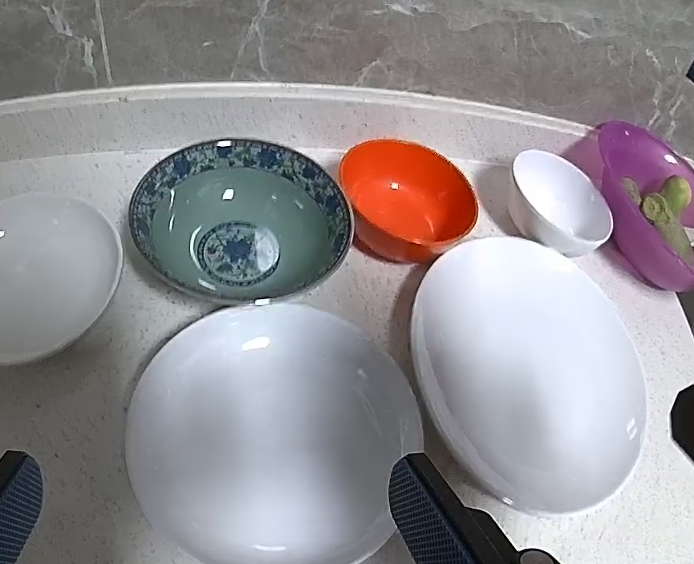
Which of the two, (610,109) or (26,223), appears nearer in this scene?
(26,223)

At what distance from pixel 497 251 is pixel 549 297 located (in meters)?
0.057

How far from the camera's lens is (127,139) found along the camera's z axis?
1.239ft

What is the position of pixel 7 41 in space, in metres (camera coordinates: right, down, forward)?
(-0.251, -0.203, 0.288)

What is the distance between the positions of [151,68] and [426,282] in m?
0.270

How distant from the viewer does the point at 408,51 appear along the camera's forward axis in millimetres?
384

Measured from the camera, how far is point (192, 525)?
0.765 feet

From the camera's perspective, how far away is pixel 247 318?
31.5 centimetres

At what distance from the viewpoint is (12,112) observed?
12.90 inches

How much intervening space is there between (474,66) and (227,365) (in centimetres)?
33.2

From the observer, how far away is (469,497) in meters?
0.283

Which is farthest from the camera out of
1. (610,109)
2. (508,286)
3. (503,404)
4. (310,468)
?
(610,109)

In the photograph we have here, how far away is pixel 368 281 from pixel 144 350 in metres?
0.165

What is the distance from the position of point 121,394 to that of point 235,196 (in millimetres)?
174

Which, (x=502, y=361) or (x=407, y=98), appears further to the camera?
(x=407, y=98)

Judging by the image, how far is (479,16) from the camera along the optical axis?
0.368m

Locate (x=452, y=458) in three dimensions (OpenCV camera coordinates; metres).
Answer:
(0.071, 0.107, 0.292)

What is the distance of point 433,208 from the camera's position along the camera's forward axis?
416 mm

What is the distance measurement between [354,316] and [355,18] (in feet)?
0.759

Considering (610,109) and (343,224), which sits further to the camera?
(610,109)

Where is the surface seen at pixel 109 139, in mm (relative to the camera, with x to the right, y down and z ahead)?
(-196, -127, 374)

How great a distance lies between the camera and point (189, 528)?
231mm

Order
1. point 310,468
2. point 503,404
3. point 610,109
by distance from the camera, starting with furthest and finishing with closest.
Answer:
point 610,109 → point 503,404 → point 310,468
